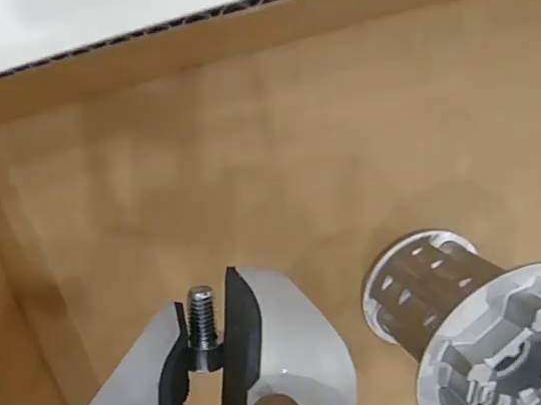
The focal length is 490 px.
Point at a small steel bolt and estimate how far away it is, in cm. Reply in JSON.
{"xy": [205, 331], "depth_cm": 11.7}
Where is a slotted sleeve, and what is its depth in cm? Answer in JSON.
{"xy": [494, 354], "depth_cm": 11.6}
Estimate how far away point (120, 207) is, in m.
0.157
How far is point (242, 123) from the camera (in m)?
0.150
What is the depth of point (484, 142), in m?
0.163
